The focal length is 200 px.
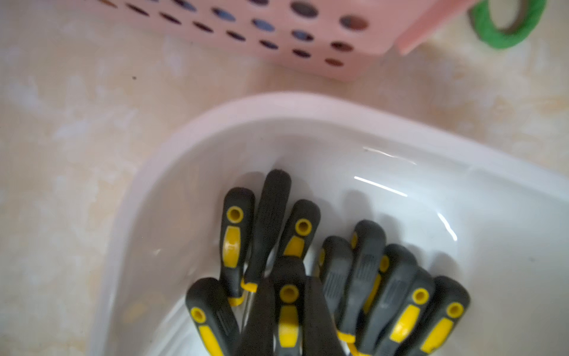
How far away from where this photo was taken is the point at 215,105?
0.11 m

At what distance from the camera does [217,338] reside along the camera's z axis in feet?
0.33

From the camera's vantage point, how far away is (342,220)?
0.12 m

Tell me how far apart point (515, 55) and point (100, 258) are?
263 mm

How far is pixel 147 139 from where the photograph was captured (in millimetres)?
116

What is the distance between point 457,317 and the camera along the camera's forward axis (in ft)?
0.34

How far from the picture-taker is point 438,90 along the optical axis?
0.357 ft

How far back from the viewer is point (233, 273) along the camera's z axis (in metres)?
0.11

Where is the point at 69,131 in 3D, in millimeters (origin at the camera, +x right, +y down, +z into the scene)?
(-128, -24, 117)

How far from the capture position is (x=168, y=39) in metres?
0.11

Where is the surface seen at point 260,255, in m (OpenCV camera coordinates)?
(-0.014, 0.039, 0.103)

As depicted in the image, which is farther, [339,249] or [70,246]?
[70,246]

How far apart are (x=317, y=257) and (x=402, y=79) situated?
0.346 ft

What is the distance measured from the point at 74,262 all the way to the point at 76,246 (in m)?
0.01

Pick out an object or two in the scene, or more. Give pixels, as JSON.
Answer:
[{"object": "green ring", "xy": [507, 40]}, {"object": "pink basket", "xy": [379, 34]}]

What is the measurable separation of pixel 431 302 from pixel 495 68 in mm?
123
